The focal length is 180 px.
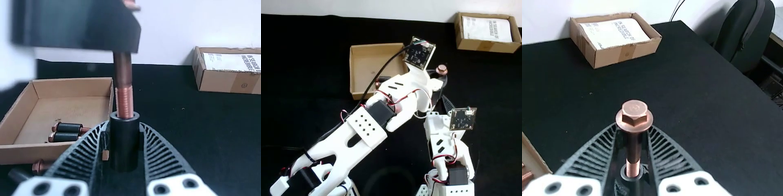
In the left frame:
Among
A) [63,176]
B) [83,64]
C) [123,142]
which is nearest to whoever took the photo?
[63,176]

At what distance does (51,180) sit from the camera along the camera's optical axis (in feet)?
0.247

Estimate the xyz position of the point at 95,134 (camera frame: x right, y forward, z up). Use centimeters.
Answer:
(-2.5, 11.6, -2.3)

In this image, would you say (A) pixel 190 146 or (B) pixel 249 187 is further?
(A) pixel 190 146

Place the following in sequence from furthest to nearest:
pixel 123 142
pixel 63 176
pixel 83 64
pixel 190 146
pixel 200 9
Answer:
pixel 83 64, pixel 200 9, pixel 190 146, pixel 123 142, pixel 63 176

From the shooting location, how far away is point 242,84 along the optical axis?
360 mm

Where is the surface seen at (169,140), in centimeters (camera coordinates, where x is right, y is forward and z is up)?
(5.4, 28.7, -6.7)

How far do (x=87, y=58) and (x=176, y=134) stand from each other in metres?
0.317

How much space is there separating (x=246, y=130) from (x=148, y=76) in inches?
8.94

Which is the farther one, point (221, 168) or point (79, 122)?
point (79, 122)

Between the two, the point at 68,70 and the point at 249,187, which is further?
the point at 68,70

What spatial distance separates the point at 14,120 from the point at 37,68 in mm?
218

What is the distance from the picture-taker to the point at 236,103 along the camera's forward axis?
35.2cm

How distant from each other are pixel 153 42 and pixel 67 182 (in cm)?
41.4

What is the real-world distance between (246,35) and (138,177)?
389 mm

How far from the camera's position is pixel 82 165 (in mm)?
89

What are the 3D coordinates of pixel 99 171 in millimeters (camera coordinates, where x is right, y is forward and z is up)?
(-19, 96, -38)

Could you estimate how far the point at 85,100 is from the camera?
368 mm

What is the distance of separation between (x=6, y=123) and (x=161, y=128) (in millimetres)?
242

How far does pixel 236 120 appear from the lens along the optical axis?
1.037 ft

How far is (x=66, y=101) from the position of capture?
369 mm

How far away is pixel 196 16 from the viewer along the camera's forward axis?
1.314 ft

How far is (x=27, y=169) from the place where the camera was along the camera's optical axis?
25.8 centimetres
